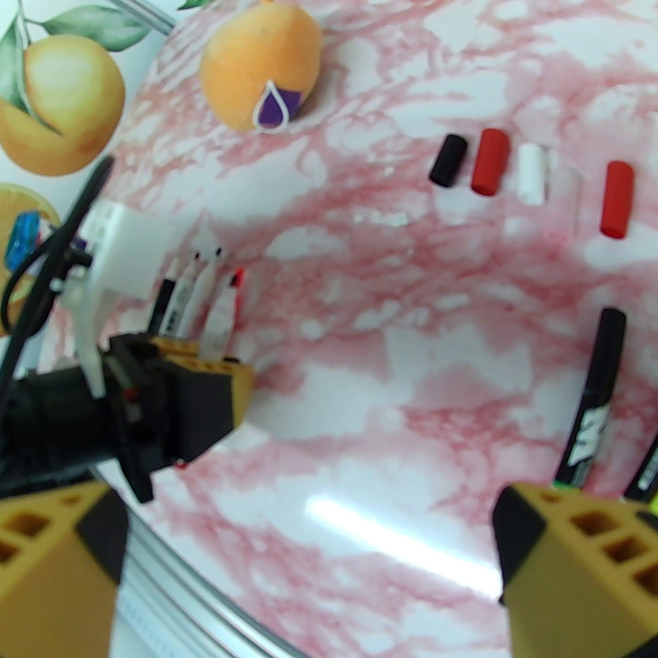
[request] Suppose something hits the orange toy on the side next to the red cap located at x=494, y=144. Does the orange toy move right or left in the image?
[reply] Left
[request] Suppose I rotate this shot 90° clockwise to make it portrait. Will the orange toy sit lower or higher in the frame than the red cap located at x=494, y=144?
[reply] Higher
